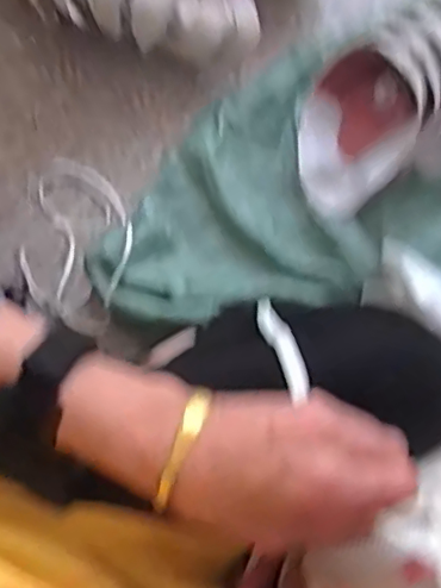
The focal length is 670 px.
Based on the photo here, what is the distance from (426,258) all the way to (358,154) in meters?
0.164

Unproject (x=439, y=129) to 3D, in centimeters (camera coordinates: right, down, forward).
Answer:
(29.2, -22.1, 87.9)

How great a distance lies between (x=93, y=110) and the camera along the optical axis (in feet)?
3.083

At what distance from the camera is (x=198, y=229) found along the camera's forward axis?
87.8 centimetres

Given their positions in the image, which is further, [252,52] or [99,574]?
[252,52]

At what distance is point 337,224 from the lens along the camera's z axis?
0.867 meters

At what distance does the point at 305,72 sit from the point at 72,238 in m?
0.391

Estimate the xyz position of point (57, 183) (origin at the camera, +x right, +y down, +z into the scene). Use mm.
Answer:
(-219, -151, 933)

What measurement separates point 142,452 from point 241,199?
0.599 meters

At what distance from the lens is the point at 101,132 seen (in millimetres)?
939

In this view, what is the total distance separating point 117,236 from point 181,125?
194mm

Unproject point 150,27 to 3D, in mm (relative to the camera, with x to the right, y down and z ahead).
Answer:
(-88, -343, 873)

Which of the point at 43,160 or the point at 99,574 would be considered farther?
the point at 43,160

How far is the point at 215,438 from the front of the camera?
33.8cm

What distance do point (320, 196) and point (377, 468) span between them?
1.949ft

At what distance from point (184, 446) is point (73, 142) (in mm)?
691

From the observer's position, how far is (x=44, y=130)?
3.082 ft

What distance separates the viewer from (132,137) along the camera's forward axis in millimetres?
936

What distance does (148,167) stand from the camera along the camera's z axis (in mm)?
929

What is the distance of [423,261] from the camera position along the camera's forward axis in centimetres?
84.7
